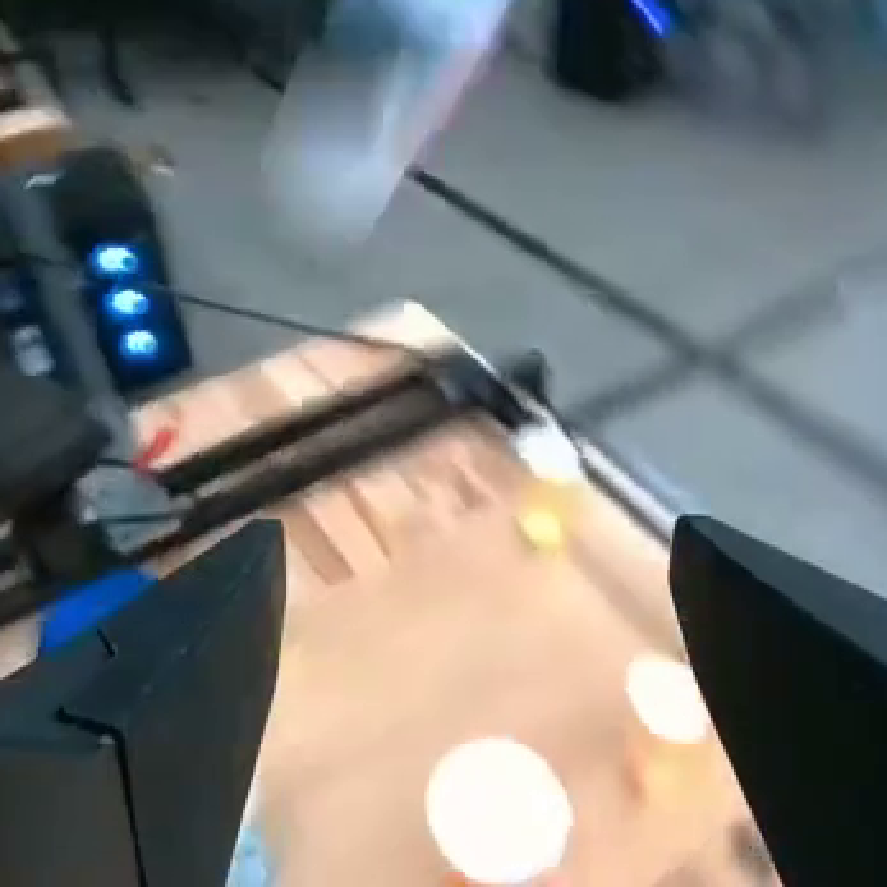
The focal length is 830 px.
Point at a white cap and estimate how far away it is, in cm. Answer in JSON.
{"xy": [494, 796], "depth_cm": 27.1}
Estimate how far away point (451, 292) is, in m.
2.442
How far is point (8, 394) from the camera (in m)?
0.513
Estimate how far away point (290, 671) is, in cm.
38.7
